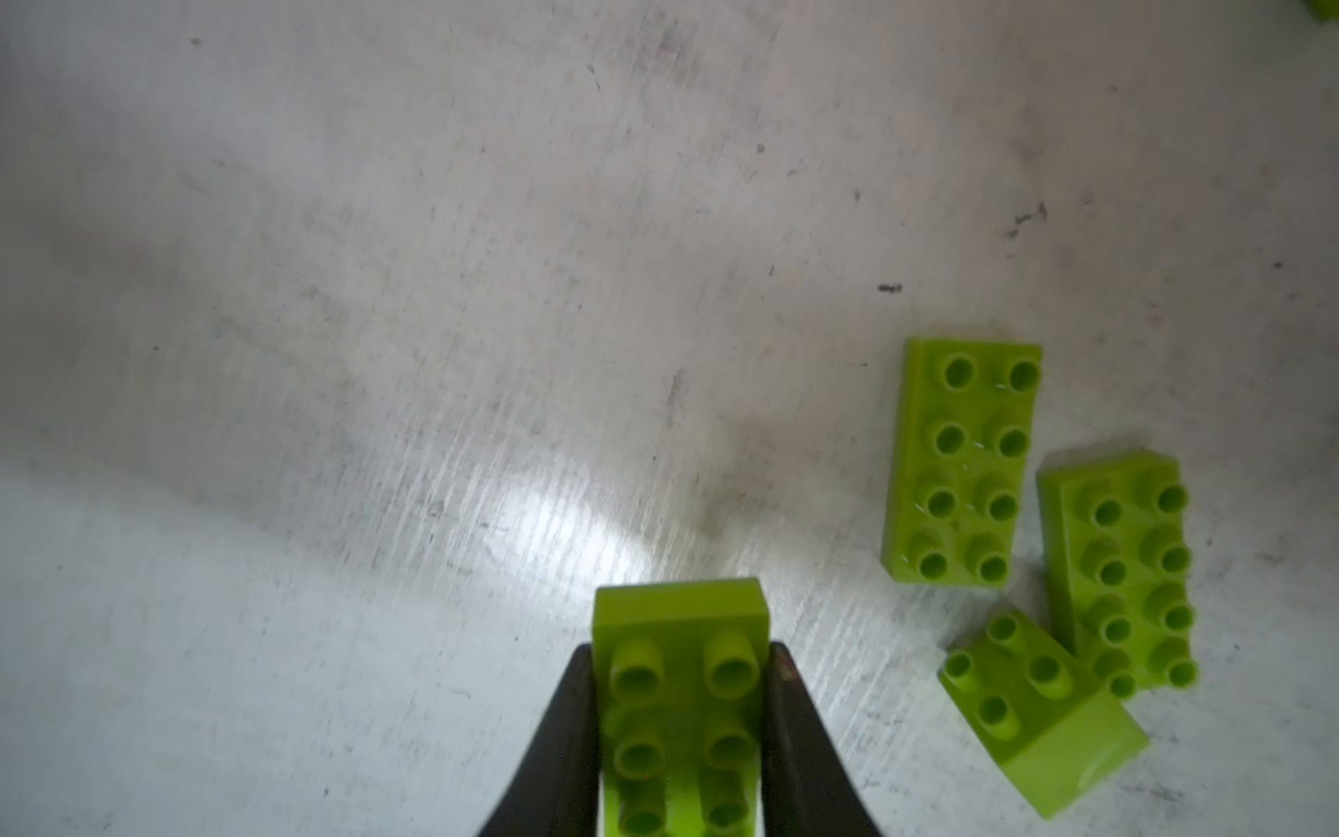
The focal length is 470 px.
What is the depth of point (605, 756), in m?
0.09
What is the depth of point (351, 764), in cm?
15.1
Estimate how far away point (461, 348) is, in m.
0.13
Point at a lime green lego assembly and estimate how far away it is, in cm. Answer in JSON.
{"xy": [1057, 734], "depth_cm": 11.5}
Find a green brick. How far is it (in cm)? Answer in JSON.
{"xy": [969, 385], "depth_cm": 12.3}
